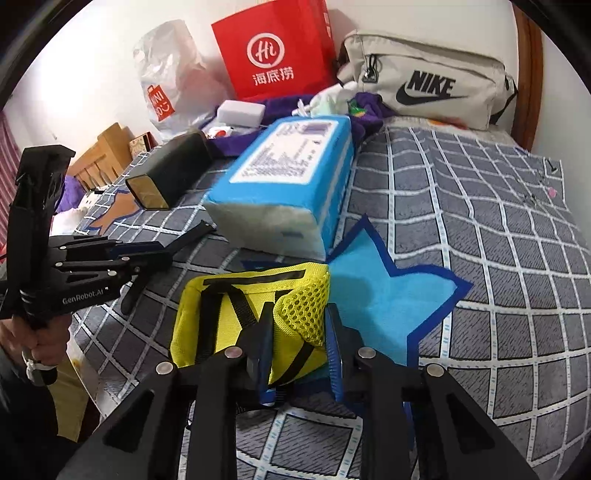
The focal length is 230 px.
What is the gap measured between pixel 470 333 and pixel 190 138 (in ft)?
1.265

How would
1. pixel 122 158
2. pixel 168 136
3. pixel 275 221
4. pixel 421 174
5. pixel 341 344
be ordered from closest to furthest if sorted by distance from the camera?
pixel 341 344, pixel 275 221, pixel 421 174, pixel 168 136, pixel 122 158

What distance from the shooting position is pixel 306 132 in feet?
0.636

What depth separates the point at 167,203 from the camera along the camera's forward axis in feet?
0.856

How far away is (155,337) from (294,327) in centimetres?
13.4

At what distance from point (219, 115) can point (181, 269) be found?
0.305 m

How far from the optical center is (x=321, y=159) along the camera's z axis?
15.9 centimetres

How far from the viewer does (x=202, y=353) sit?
12.1 cm

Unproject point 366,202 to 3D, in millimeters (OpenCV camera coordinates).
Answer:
(62, -45, 202)

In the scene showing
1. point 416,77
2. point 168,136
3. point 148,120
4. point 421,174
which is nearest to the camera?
point 421,174

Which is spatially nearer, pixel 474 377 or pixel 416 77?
pixel 474 377

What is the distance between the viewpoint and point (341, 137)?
19.1 centimetres

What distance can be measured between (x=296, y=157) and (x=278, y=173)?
0.024m

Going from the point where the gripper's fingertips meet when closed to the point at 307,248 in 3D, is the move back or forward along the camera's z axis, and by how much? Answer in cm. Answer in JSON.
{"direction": "forward", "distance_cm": 3.5}

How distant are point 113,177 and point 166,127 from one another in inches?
31.71

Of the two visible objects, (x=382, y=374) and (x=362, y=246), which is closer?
(x=382, y=374)

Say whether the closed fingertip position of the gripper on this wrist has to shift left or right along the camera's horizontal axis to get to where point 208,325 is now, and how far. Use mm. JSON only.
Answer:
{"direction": "left", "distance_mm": 59}

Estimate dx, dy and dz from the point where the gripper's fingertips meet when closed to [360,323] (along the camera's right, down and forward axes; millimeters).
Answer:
(35, 7, 0)

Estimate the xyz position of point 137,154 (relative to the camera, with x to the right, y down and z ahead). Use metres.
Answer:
(-0.731, -0.438, 0.761)

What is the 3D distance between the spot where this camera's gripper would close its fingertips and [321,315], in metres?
0.020

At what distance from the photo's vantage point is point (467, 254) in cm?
13.8

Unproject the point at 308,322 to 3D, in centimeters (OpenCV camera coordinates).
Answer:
(0.4, 3.4, 10.6)

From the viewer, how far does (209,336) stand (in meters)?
0.126

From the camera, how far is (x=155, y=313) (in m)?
0.168

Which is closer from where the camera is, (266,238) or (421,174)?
(266,238)

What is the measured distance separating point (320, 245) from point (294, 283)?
0.041 metres

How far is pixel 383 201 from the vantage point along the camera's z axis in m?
0.200
